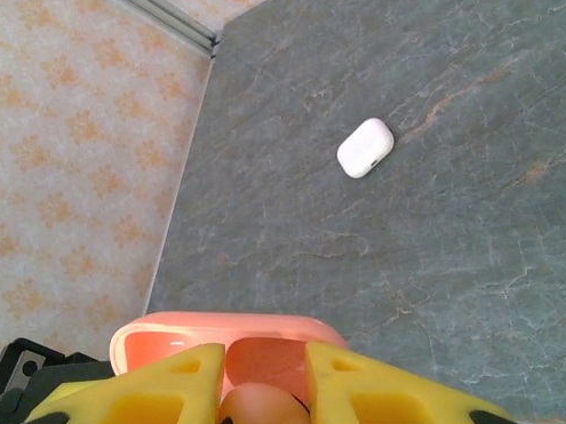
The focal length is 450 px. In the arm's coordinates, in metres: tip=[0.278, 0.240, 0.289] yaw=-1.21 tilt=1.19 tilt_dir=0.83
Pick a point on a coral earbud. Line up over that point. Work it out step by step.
Coral earbud: pixel (263, 418)
Where the gripper would land: (271, 363)
Gap right in the picture ≈ 0.004 m
Gap up in the picture ≈ -0.011 m
Picture right, in the arm's axes = (cos(yaw), sin(yaw)) = (cos(-1.21), sin(-1.21)) = (0.353, -0.936)
Picture up, in the arm's axes = (-sin(yaw), cos(yaw)) = (0.936, 0.353)
Move = gap right * picture right + gap up * picture up = 0.004 * (0.353, -0.936) + (-0.011) * (0.936, 0.353) = (-0.009, -0.008) m
Goal = tip + move = (0.278, 0.240) + (-0.009, -0.008) = (0.269, 0.232) m
Length of the move = sqrt((-0.009)^2 + (-0.008)^2) = 0.012 m
Already lined up (within 0.02 m)? 0.012 < 0.02, so yes
